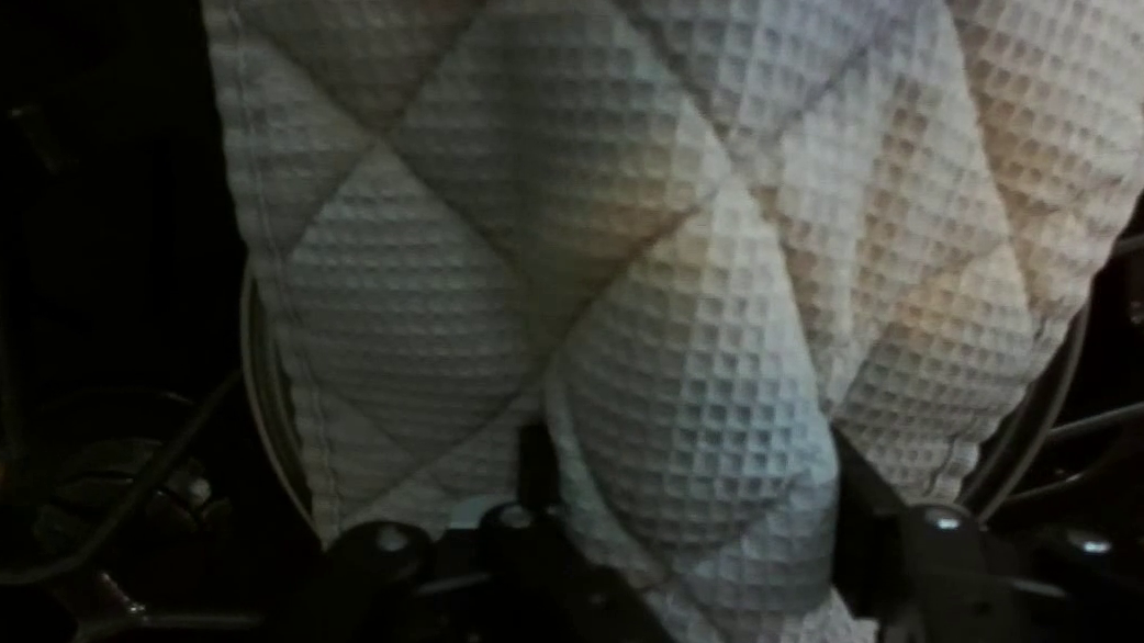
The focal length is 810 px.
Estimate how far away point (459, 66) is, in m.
0.132
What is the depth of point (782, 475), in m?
0.140
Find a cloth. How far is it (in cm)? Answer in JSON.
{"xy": [704, 224], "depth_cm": 12.8}
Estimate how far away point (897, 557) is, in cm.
11.9
